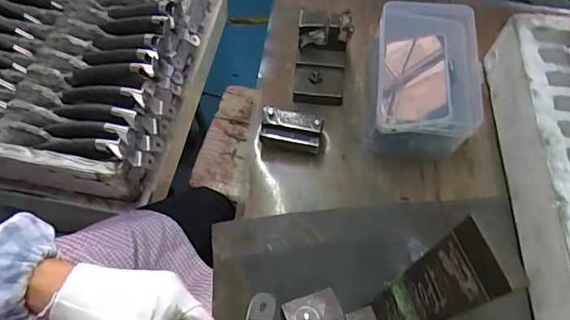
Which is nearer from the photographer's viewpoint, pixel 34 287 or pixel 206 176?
pixel 34 287

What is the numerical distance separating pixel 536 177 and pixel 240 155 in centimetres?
65.7

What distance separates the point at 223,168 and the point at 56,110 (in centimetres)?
38.9

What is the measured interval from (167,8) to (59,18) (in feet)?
0.637

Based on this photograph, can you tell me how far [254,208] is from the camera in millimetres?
532

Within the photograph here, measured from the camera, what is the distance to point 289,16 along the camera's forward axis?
658mm

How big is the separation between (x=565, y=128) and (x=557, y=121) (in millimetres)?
12

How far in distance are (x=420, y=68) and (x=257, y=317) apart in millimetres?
469

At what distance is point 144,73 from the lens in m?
0.680

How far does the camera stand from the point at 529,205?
1.601 ft

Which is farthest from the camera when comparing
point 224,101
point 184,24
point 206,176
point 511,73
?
point 224,101

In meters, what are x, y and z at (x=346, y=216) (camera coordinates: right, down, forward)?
(0.069, 0.064, 0.530)

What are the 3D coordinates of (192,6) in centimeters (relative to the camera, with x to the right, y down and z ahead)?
(-16.1, -26.9, 81.6)

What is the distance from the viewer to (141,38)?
70.9cm

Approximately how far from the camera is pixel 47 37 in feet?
2.497

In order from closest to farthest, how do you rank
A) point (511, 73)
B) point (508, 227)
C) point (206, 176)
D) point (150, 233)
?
point (508, 227) → point (511, 73) → point (150, 233) → point (206, 176)

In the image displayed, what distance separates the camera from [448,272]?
0.262m

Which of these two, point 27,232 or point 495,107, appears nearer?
point 27,232

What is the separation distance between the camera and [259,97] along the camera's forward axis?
1.087 meters

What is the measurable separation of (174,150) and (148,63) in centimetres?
22.3

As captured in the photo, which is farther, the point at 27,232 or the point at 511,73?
the point at 511,73

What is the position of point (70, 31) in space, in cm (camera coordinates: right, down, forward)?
(-34.7, -20.7, 75.7)

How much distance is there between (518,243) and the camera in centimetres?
50.1
